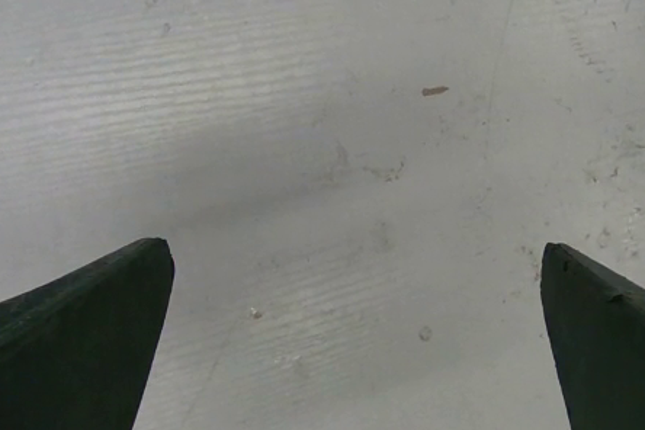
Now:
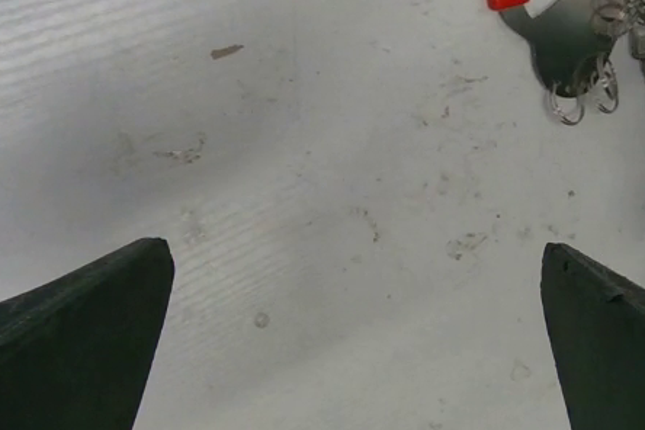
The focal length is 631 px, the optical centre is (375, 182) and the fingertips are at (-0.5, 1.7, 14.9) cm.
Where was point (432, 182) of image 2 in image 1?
[595, 232]
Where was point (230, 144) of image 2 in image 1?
[424, 171]
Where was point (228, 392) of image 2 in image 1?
[386, 395]
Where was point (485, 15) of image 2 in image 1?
out of view
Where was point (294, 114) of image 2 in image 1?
[482, 152]
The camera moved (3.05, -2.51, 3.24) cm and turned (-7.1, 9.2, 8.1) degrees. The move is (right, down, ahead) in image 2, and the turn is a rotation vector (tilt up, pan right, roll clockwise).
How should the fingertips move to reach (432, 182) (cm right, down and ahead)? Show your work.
Same point in image 1: (595, 232)
Lens distortion: small
Corrected for the turn = (595, 232) rotated by (7.1, -9.2, -8.1) degrees = (486, 130)
Shift in x = 486 - 432 = 54 px
Pixels from centre = 486 - 375 = 111 px
Depth = (focal length × move right - pixels from centre × move ahead) / shift = (631 × 3.05 - 111 × 3.24) / 54 = (1924.55 - 359.64) / 54 = 1564.91 / 54 = 29.0 cm
Right of the camera = (x - centre x) × depth / focal length = (432 - 375) × 29.0 / 631 = 2.6 cm
Down from the camera = (y - centre y) × depth / focal length = (182 - 182) × 29.0 / 631 = 0.0 cm
From the fingertips = (right, down, depth) - fingertips = (2.6, 0.0, 29.0) - (-0.5, 1.7, 14.9) = (3.1, -1.7, 14.1) cm
If I closed now, would that point be between the fingertips? no
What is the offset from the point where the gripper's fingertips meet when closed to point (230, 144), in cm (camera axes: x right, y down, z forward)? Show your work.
Same point in image 1: (424, 171)
Lens distortion: small
Corrected for the turn = (424, 171) rotated by (7.1, -9.2, -8.1) degrees = (315, 93)
Shift in x = 315 - 230 = 85 px
Pixels from centre = 315 - 375 = -60 px
Depth = (focal length × move right - pixels from centre × move ahead) / shift = (631 × 3.05 - (-60) × 3.24) / 85 = (1924.55 - (-194.4)) / 85 = 2118.95 / 85 = 24.9 cm
Right of the camera = (x - centre x) × depth / focal length = (230 - 375) × 24.9 / 631 = -5.7 cm
Down from the camera = (y - centre y) × depth / focal length = (144 - 182) × 24.9 / 631 = -1.5 cm
From the fingertips = (right, down, depth) - fingertips = (-5.7, -1.5, 24.9) - (-0.5, 1.7, 14.9) = (-5.2, -3.2, 10.0) cm
If I closed now, would that point be between the fingertips? no
